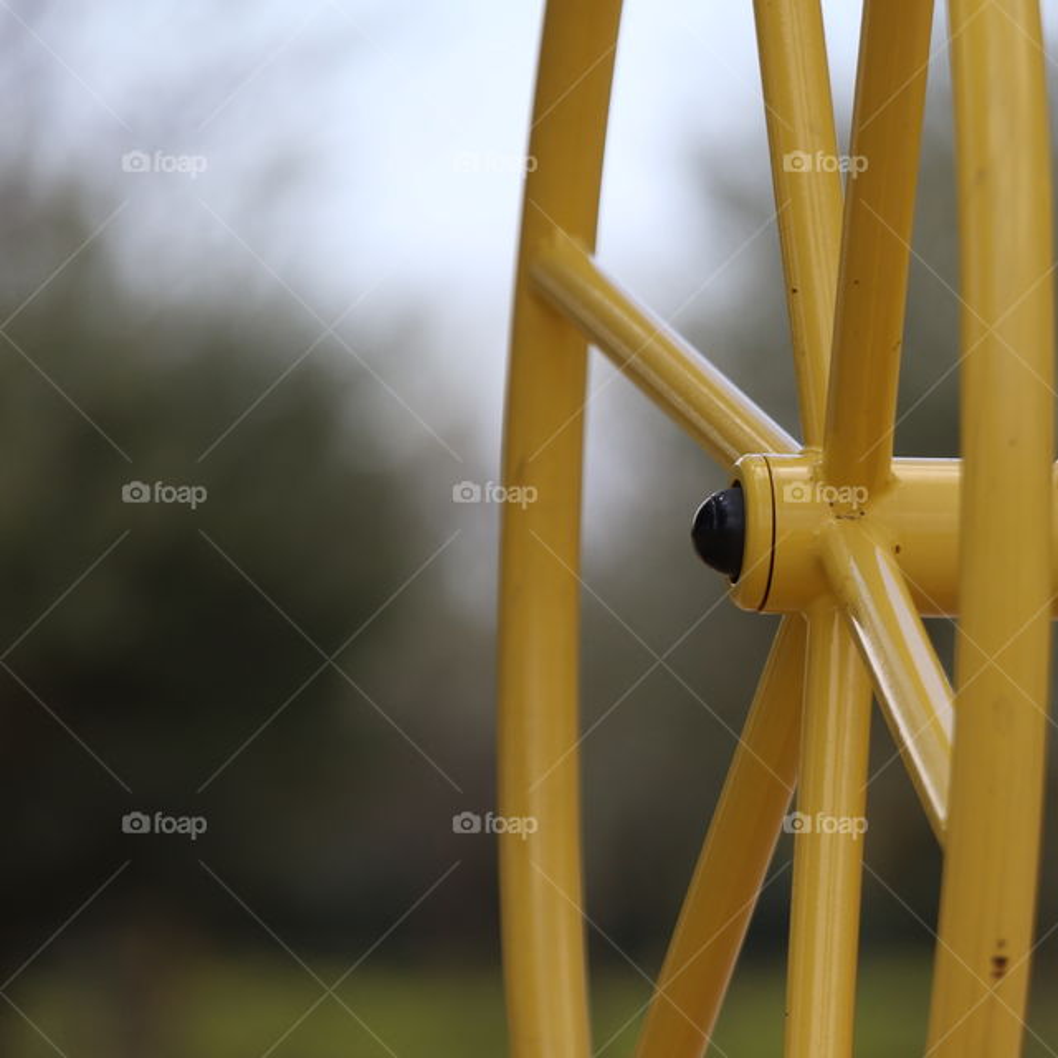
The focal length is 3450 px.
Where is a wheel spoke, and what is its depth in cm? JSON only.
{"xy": [898, 662], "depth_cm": 131.9}
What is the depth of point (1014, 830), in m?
1.137
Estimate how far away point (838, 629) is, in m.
1.416
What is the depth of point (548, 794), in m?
1.571
